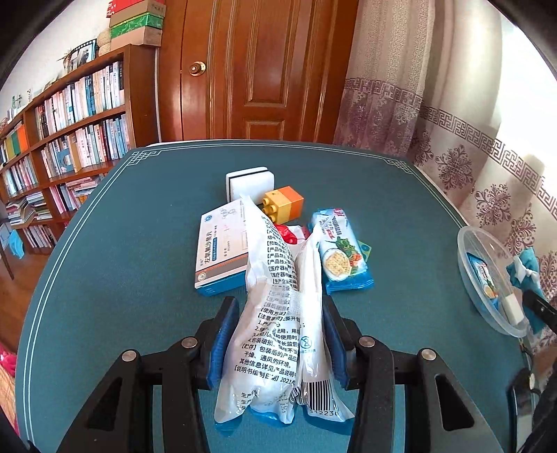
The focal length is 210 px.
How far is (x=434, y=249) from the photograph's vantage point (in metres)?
0.28

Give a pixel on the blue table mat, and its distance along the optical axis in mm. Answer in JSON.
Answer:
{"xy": [122, 278], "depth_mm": 189}

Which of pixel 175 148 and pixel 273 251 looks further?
pixel 175 148

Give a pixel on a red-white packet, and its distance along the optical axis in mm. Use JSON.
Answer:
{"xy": [290, 233], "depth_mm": 229}

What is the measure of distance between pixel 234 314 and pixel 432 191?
527 mm

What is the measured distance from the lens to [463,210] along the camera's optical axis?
37.0 centimetres

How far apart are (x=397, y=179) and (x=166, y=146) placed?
544 mm

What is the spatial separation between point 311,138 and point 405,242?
83.8cm

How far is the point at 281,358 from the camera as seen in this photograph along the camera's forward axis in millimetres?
80

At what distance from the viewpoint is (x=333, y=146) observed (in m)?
0.49

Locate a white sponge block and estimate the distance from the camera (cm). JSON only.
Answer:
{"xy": [249, 183], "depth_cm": 26.0}

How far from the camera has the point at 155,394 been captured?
127 mm

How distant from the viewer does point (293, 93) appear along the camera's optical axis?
0.78m

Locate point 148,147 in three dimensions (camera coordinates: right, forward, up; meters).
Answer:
(-0.332, 0.422, 0.245)

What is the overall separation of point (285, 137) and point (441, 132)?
699mm

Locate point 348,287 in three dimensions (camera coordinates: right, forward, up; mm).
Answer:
(68, 204, -42)

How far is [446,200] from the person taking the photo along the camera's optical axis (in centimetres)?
39.8

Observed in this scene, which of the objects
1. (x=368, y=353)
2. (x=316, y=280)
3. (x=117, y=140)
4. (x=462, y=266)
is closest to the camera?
(x=368, y=353)

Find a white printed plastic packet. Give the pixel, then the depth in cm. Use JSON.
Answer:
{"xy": [278, 330], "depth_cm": 8.7}

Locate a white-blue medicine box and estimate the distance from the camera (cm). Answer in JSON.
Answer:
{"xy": [219, 251], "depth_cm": 19.4}

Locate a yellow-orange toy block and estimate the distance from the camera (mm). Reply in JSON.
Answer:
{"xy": [284, 204], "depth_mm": 250}

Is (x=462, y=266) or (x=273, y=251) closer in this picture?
(x=273, y=251)

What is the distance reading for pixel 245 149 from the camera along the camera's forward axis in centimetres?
42.4
